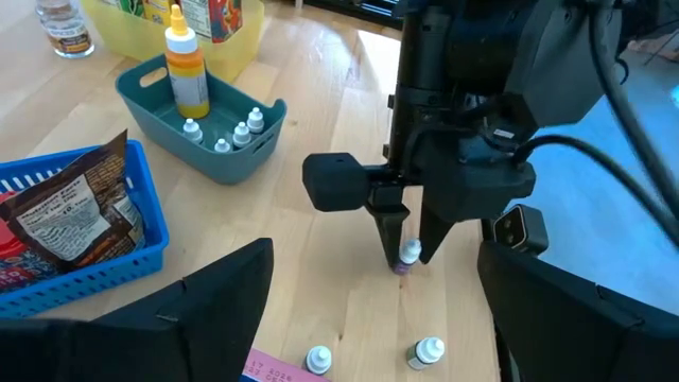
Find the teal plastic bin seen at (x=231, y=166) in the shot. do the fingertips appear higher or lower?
In the shot, the fingertips appear lower than the teal plastic bin seen at (x=231, y=166).
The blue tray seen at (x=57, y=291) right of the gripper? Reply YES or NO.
NO
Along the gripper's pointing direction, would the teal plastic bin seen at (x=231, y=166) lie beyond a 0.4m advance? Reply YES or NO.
NO
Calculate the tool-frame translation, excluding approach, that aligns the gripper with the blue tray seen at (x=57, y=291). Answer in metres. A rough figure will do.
To center the blue tray seen at (x=57, y=291) on the tool axis, the gripper moves 0.20m to the left and 0.09m down.
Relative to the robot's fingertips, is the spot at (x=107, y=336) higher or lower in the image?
In the image, the spot at (x=107, y=336) appears lower than the robot's fingertips.
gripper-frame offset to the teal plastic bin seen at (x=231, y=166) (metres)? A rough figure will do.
Shift 0.12m to the left, 0.03m down and 0.22m forward.
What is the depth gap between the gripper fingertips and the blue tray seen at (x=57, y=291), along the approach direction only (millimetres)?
98mm ahead.
